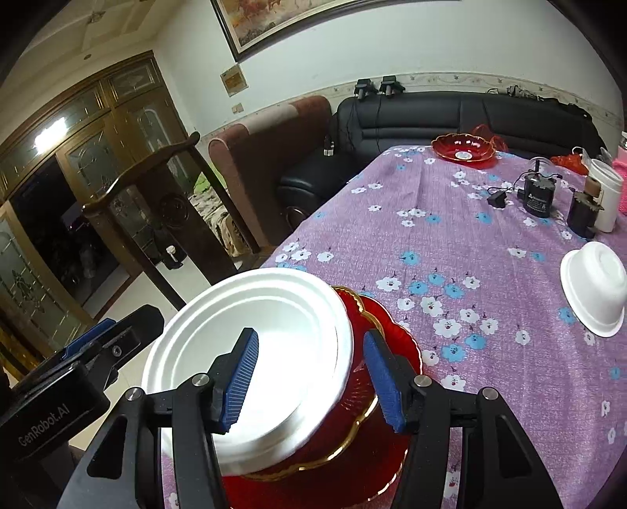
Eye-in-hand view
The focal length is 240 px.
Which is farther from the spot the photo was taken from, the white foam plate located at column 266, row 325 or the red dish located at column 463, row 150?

the red dish

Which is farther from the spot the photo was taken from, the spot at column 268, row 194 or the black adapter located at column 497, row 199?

the spot at column 268, row 194

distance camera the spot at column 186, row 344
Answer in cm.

around 16.5 centimetres

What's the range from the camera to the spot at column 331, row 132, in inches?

around 57.0 inches

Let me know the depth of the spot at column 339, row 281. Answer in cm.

around 28.5 centimetres

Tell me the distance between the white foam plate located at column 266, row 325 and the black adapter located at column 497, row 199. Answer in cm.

around 38.6 centimetres

